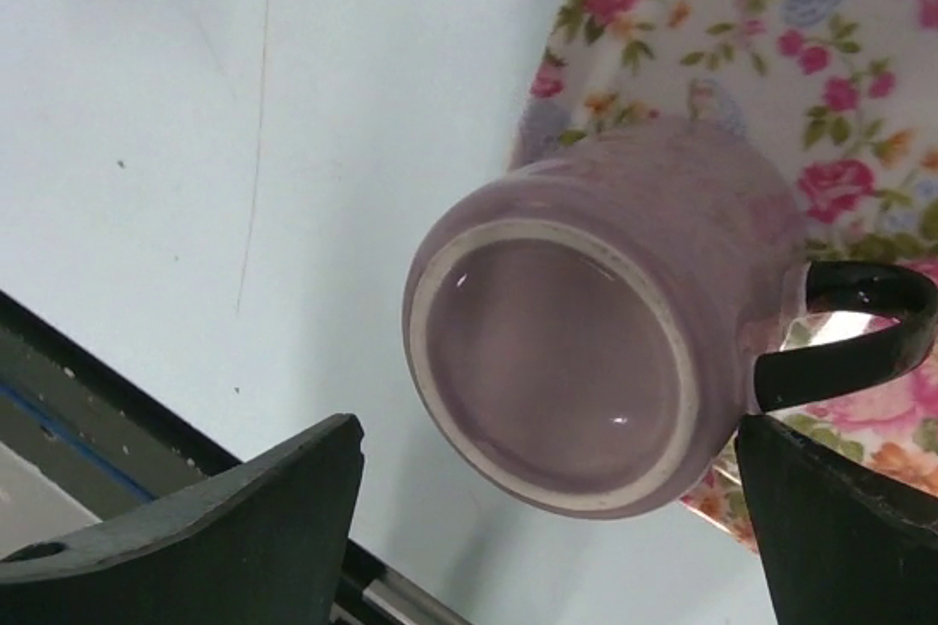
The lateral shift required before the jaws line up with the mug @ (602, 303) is 1.1 cm right.
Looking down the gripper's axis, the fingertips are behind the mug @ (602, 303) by 1.2 cm.
